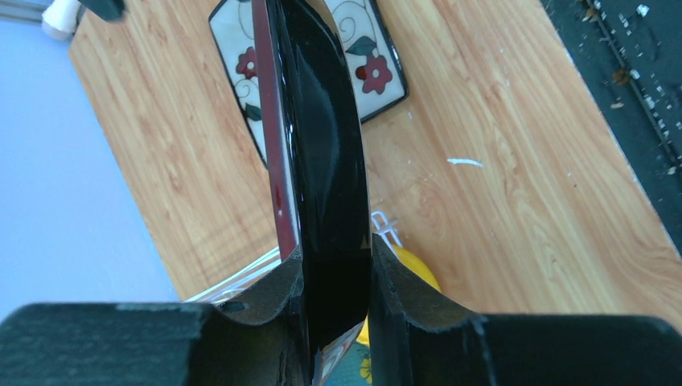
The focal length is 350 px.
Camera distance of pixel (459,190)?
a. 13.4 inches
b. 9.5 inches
a
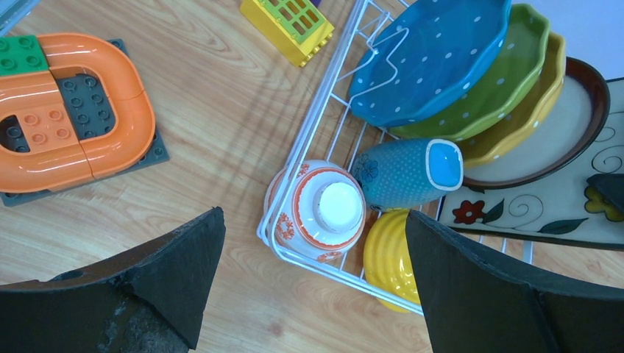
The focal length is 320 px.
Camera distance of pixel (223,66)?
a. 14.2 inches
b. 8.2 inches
a
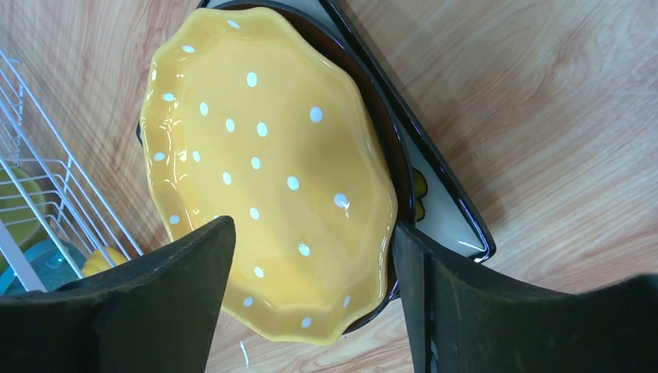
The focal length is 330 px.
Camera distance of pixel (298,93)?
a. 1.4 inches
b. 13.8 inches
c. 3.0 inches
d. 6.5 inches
d
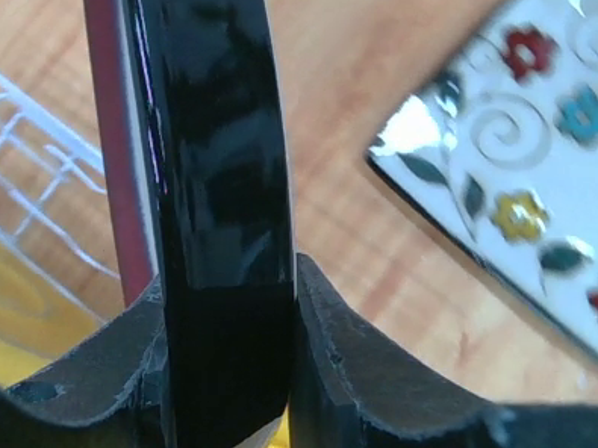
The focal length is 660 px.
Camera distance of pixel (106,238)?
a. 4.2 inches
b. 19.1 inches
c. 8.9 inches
b
